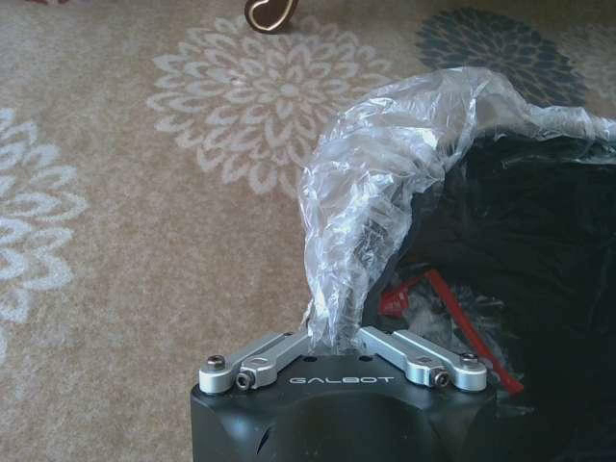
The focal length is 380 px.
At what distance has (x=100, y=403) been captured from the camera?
1.271ft

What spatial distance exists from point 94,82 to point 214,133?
8.15 inches

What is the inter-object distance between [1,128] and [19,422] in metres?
0.391

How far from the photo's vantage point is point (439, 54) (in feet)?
2.548

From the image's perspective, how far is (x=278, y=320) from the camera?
1.518ft

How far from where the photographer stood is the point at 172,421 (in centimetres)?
39.2

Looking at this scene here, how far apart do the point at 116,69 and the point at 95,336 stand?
1.420 feet

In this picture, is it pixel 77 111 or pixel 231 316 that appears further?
pixel 77 111

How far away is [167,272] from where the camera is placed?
465 millimetres

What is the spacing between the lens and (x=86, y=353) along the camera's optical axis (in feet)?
1.335

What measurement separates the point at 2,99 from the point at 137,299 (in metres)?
0.377

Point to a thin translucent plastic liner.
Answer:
(386,183)

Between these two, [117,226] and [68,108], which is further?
[68,108]

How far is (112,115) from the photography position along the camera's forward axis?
562 mm

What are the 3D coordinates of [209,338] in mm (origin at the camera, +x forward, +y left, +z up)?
(437, 116, -117)

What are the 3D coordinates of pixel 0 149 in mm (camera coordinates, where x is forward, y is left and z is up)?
(504, 415, 117)

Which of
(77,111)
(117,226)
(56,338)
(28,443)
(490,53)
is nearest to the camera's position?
(28,443)

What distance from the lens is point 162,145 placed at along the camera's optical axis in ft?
1.814
